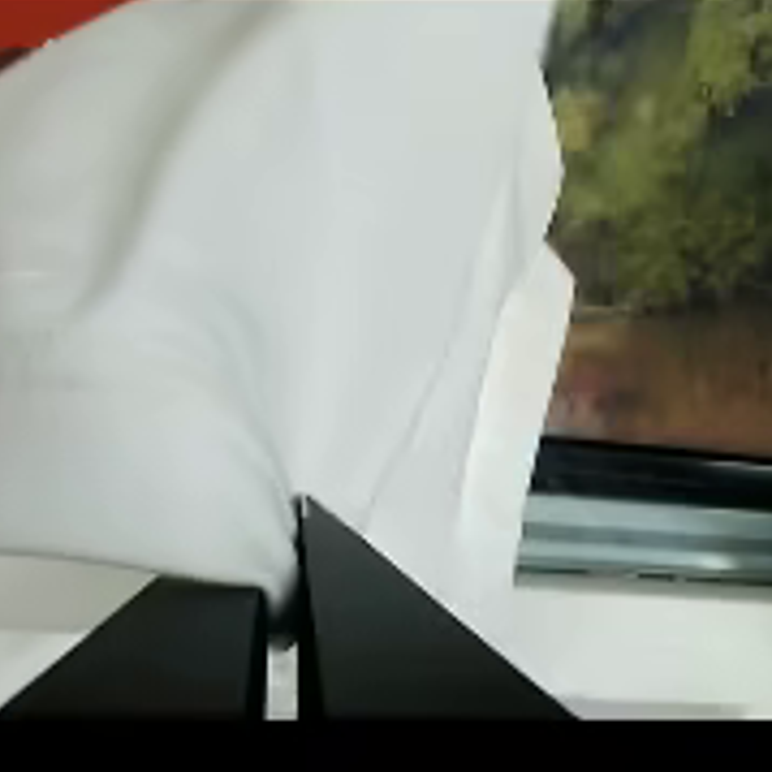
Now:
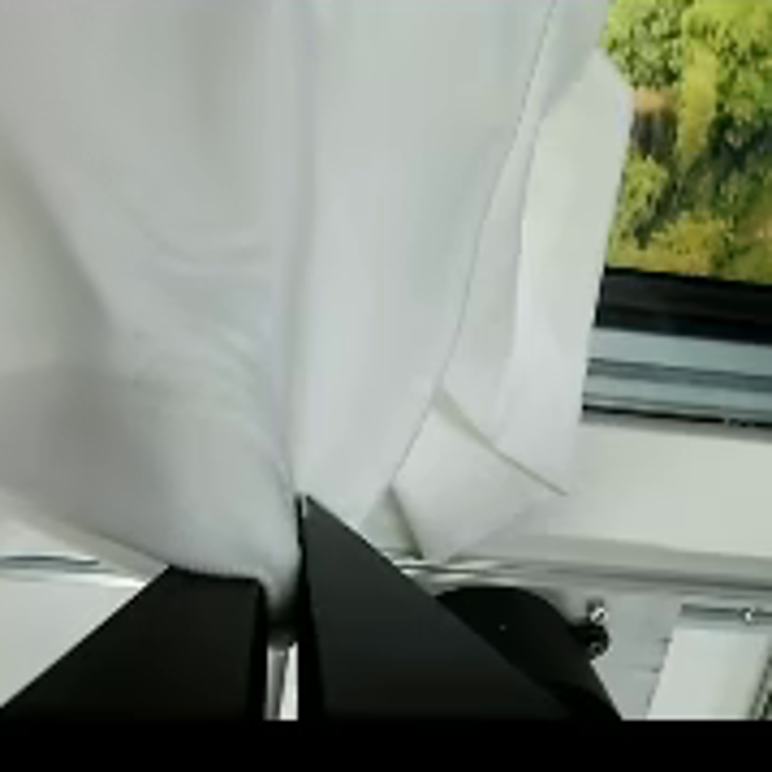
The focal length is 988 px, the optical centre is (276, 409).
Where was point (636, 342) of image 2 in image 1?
[554, 505]
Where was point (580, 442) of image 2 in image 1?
[500, 601]
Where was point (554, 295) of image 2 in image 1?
[480, 464]
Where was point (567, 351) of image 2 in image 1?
[491, 517]
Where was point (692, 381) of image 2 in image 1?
[605, 539]
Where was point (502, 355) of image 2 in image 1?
[430, 526]
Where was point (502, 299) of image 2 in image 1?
[432, 473]
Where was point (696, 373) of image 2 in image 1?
[609, 531]
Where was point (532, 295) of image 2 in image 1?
[460, 465]
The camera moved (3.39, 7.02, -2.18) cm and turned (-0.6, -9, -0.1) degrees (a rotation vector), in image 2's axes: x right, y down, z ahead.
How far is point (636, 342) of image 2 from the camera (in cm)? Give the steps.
Match in image 1: (554, 505)
Lens distortion: small
Without the rotation = (554, 505) rotated by (0.6, 9, 0.1) degrees = (730, 501)
Shift in y = 501 - 342 = 159 px
Pixels from centre = 501 - 409 = 92 px
Depth = (focal length · move down - pixels from centre · move ahead) / shift = (988 · 7.02 - 92 · (-2.18)) / 159 = (6935.76 - (-200.56)) / 159 = 7136.32 / 159 = 44.9 cm
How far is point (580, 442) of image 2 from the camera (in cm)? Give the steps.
Match in image 1: (500, 601)
Lens distortion: small
Without the rotation = (500, 601) rotated by (0.6, 9, 0.1) degrees = (670, 600)
Shift in y = 600 - 442 = 158 px
Pixels from centre = 600 - 409 = 191 px
Depth = (focal length · move down - pixels from centre · move ahead) / shift = (988 · 7.02 - 191 · (-2.18)) / 158 = (6935.76 - (-416.38)) / 158 = 7352.14 / 158 = 46.5 cm
